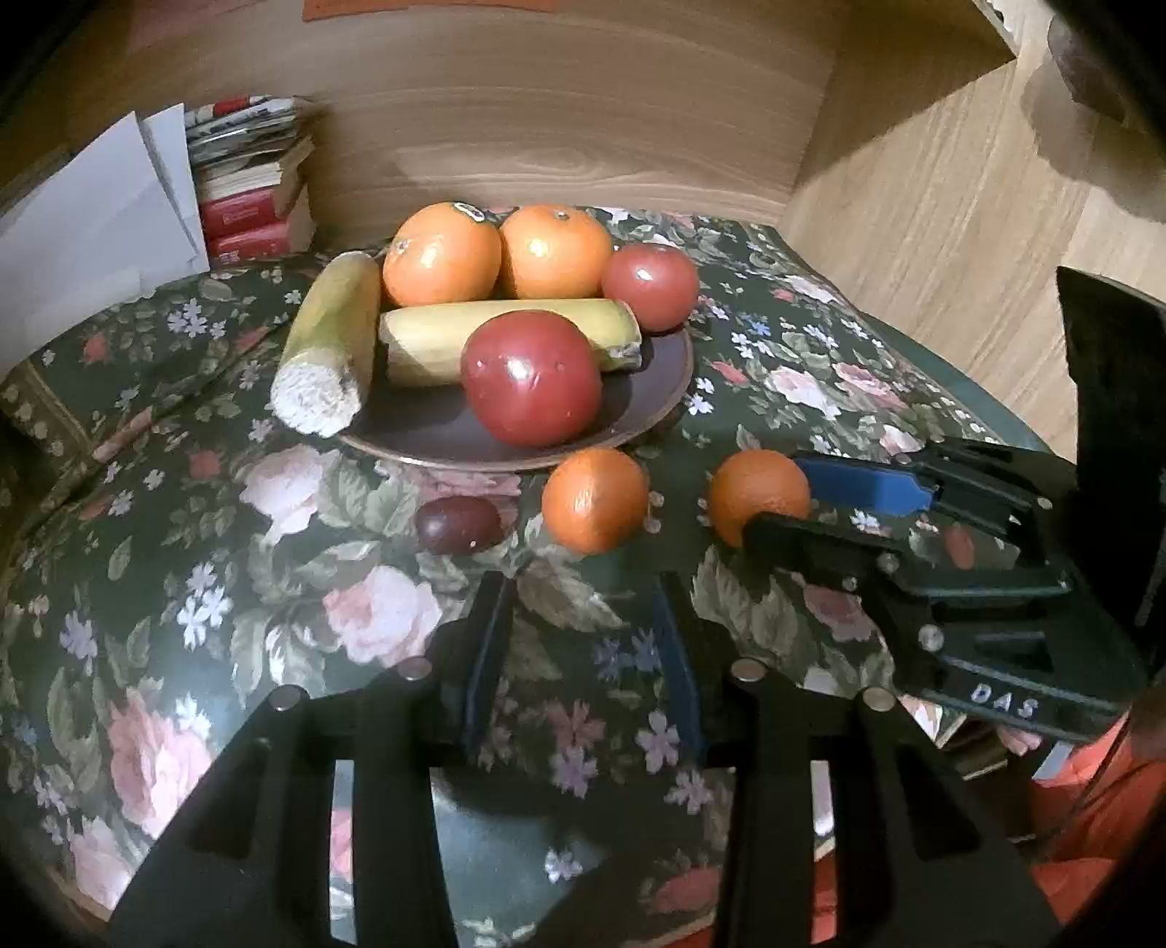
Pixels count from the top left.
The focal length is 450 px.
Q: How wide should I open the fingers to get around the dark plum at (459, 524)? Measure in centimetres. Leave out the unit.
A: 1.9
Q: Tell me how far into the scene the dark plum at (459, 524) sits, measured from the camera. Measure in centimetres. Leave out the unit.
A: 13.1
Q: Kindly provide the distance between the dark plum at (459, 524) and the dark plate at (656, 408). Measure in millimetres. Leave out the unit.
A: 90
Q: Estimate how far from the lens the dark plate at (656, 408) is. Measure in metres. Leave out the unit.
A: 0.176
